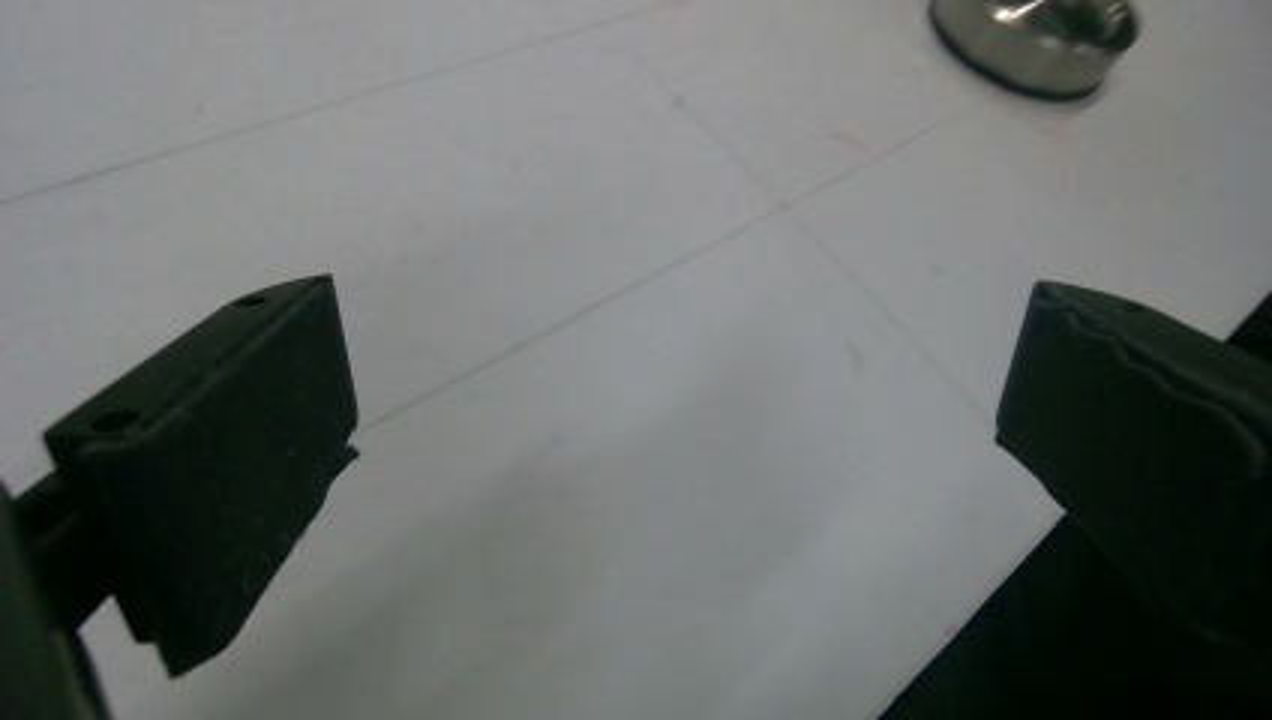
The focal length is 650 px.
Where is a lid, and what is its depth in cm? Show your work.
Position in the image: (1036, 37)
Edge pixels: (952, 49), (1126, 49)
Apparent size = 1126 - 952 = 174 px
Physical size: about 6.0 cm
Distance from the camera = focal length * physical size / apparent size = 650 * 6.0 / 174 = 22.4 cm
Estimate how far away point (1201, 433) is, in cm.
5.9
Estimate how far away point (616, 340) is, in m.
0.16
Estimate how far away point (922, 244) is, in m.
0.19
